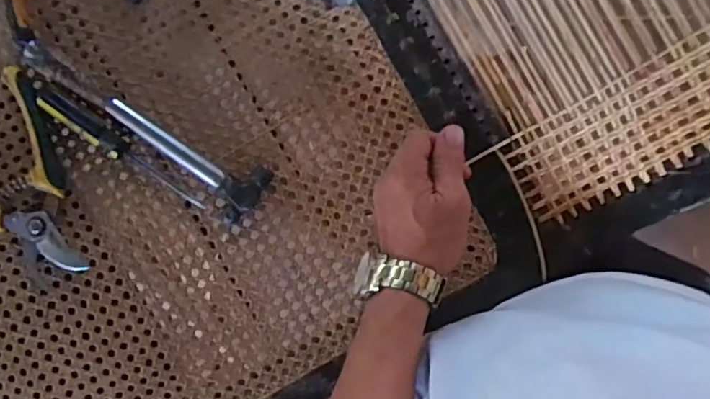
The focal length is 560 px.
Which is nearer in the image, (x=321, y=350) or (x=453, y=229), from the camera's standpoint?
(x=453, y=229)

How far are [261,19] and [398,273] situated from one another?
0.260m

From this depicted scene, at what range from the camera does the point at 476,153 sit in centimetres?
51.5

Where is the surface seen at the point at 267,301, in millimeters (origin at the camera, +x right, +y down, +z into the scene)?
(-79, 92, 490)

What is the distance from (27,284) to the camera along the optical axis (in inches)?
18.53

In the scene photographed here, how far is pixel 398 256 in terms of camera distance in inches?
16.71

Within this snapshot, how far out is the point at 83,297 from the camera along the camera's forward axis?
476 millimetres

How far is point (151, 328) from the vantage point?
1.583ft

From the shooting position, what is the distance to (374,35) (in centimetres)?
51.7

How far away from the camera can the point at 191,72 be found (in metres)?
0.501

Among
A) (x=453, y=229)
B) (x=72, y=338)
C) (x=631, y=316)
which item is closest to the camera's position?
(x=631, y=316)

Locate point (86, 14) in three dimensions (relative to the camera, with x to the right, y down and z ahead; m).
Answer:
(-0.243, -0.167, 0.496)

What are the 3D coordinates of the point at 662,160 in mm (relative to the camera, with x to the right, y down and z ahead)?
(256, -31, 497)

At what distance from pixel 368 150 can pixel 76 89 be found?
259 millimetres

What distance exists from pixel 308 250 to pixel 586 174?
0.252m

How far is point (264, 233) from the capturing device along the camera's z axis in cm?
49.4

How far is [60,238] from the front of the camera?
1.529 ft

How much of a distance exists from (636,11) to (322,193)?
291 millimetres

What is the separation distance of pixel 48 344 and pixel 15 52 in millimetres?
261

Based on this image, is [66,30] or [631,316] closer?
[631,316]

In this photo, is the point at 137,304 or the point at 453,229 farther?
the point at 137,304

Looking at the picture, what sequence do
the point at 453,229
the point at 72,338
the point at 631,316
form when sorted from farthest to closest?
the point at 72,338 > the point at 453,229 > the point at 631,316

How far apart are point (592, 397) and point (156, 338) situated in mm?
358
